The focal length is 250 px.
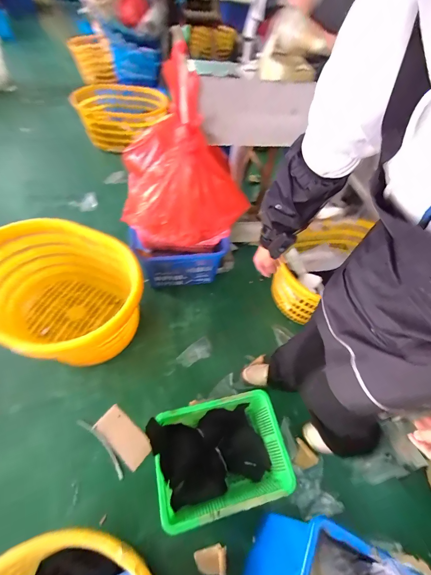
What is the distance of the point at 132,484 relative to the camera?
852 mm

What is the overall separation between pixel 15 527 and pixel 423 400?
116.5cm

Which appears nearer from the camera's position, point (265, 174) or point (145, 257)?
point (145, 257)

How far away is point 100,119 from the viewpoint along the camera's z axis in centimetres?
181.2

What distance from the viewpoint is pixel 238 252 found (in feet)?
4.64

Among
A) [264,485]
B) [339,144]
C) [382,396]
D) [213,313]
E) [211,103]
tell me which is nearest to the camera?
[339,144]

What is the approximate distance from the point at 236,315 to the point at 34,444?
3.050 ft

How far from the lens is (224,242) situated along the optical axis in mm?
1140

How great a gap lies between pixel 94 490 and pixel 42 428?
0.898ft

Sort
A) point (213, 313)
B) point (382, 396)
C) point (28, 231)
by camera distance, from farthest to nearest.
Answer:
point (213, 313), point (28, 231), point (382, 396)

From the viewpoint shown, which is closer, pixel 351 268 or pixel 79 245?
pixel 351 268

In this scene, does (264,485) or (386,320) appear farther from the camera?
(264,485)

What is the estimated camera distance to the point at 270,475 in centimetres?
85.4

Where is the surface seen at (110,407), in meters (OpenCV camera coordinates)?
(-0.394, 0.453, 0.955)

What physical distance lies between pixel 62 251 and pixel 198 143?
0.83 meters

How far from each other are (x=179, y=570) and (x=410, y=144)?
43.41 inches

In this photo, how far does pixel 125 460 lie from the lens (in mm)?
852

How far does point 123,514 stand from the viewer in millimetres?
793

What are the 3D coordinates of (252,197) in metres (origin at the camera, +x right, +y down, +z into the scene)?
(0.271, -0.654, 1.851)

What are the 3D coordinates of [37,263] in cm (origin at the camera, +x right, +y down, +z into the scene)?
(-78.6, -10.5, 112.4)

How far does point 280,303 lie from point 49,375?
1009mm

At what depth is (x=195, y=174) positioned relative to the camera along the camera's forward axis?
685 millimetres

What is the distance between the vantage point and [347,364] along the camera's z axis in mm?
505
